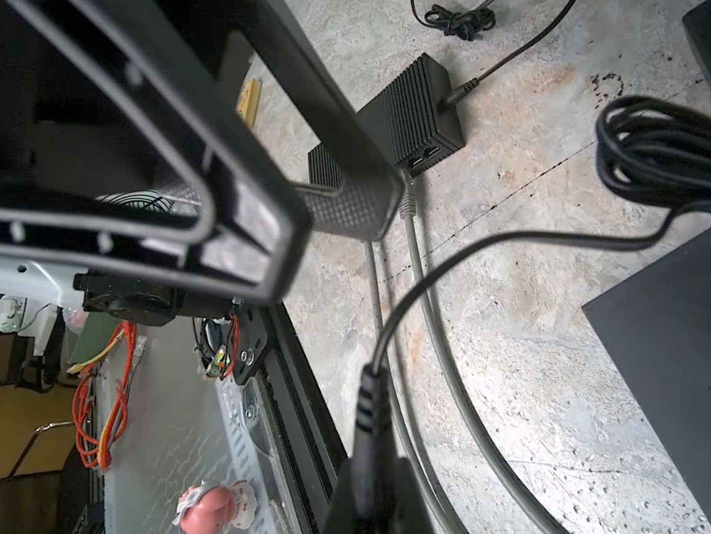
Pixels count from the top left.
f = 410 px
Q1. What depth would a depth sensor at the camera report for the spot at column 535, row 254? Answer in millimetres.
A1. 231 millimetres

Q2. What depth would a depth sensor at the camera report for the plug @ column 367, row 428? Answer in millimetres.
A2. 70 millimetres

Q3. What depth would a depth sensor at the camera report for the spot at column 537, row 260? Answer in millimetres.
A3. 230 millimetres

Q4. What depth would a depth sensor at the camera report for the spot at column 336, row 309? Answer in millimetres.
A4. 353 millimetres

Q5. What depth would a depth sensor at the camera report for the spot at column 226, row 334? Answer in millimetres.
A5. 463 millimetres

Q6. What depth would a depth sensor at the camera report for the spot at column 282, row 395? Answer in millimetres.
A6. 387 millimetres

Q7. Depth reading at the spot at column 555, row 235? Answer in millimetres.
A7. 220 millimetres

